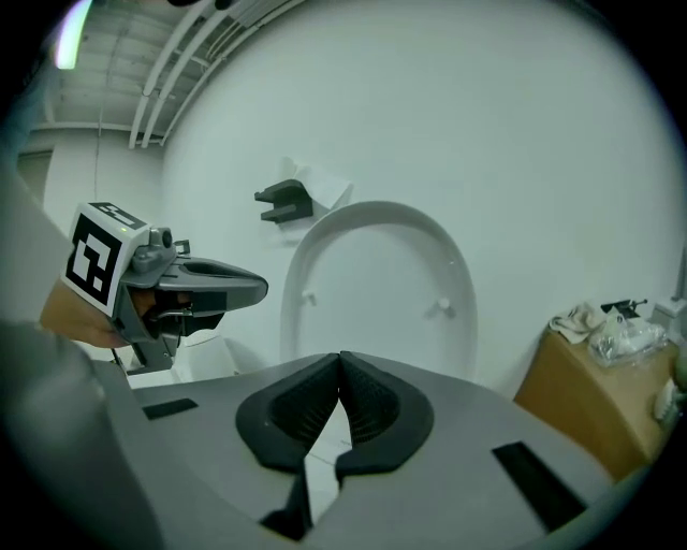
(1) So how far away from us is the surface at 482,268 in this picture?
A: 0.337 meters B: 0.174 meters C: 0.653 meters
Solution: A
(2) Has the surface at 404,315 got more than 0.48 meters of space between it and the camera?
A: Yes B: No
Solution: B
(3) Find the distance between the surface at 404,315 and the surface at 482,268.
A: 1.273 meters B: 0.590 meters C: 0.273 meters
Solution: C
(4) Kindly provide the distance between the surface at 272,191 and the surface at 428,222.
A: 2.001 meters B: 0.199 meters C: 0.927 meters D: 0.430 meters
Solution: D
